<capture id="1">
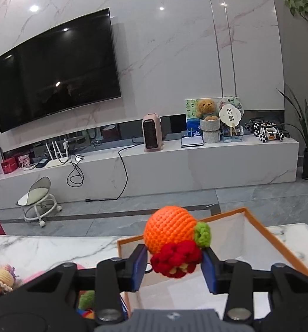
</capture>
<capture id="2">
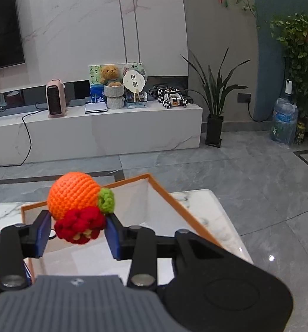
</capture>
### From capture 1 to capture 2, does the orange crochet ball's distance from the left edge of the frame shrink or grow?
shrink

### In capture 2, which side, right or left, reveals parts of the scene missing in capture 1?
right

